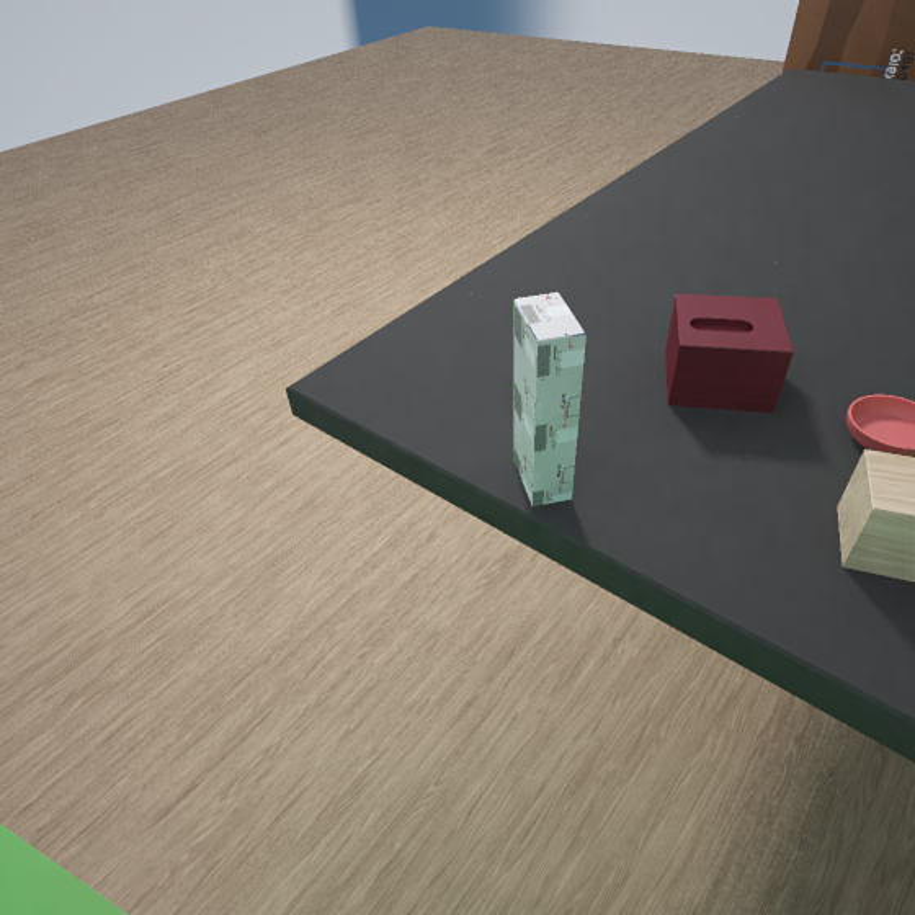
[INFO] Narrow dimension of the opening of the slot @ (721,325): 0.7 in
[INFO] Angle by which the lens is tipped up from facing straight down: 48 deg
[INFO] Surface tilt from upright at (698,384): 0 deg
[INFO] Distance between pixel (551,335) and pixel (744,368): 7.2 in
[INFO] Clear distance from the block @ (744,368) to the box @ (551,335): 4.0 in
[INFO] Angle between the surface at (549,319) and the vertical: 90 deg
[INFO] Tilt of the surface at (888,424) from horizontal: 1 deg
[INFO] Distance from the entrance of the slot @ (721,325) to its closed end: 0.2 in
